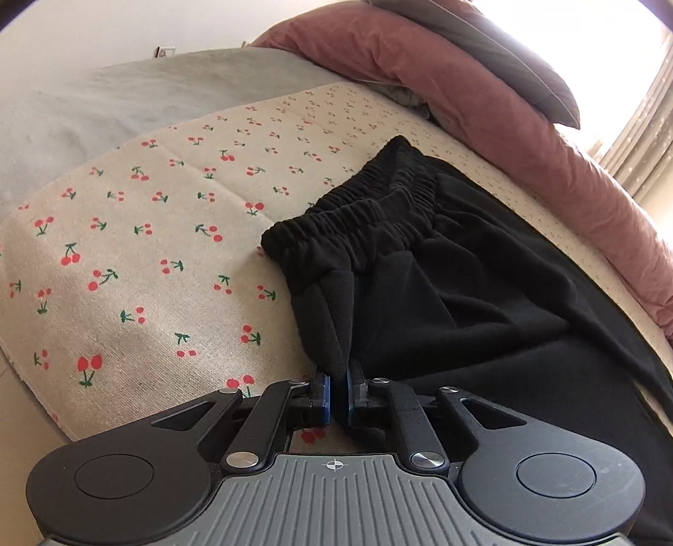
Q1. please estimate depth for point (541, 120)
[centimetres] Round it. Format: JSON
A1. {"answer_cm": 53}

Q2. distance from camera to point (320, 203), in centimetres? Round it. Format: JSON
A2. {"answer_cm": 23}

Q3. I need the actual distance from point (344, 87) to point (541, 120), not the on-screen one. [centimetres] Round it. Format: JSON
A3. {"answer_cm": 43}

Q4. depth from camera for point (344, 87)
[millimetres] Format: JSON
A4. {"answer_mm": 510}

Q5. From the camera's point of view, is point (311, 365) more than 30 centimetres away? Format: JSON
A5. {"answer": false}

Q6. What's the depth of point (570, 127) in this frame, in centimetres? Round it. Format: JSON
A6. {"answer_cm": 54}

